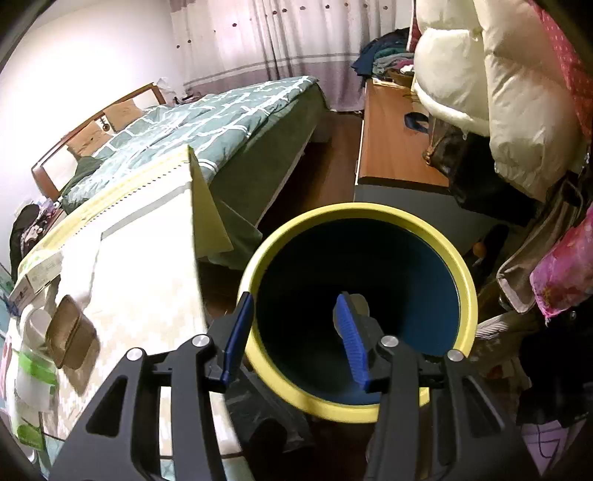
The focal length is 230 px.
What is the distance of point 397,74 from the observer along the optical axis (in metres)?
1.174

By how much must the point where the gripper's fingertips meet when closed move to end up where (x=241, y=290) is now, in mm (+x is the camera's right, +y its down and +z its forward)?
(-51, 10, 80)

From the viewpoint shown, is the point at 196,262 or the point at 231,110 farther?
the point at 231,110

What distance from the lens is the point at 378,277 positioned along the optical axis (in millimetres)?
311

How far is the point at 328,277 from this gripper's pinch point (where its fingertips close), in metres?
0.196

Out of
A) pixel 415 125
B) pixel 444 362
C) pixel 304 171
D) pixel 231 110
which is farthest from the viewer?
pixel 304 171

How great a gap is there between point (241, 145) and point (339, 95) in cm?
210.2

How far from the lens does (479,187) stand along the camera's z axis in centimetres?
26.3

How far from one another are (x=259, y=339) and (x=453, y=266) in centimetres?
20.5

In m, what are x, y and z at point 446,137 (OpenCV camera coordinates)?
(0.373, -0.257, 0.424)

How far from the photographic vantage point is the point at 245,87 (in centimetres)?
175.2

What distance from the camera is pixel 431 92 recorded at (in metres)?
0.222

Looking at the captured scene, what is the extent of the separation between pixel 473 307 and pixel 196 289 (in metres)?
0.242

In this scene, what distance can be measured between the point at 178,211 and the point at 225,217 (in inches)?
19.71

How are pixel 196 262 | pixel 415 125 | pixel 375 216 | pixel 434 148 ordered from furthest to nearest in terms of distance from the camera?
pixel 415 125
pixel 434 148
pixel 375 216
pixel 196 262

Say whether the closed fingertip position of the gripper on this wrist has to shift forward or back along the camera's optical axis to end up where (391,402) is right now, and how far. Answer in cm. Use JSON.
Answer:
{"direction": "back", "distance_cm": 8.1}

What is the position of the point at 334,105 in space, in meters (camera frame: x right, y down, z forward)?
(0.487, -1.638, 2.360)

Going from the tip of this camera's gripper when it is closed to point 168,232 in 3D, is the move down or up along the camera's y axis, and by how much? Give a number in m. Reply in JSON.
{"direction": "up", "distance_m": 0.046}

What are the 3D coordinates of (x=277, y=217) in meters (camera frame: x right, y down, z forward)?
(-0.101, -0.148, 1.379)

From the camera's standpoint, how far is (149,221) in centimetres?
24.0

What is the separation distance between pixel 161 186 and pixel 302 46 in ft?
9.037

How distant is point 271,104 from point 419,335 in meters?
1.257

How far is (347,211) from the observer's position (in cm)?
26.5

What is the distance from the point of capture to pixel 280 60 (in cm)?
211.8

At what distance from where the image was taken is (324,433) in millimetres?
562

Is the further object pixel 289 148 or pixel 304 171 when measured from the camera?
pixel 304 171

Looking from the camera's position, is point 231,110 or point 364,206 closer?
point 364,206
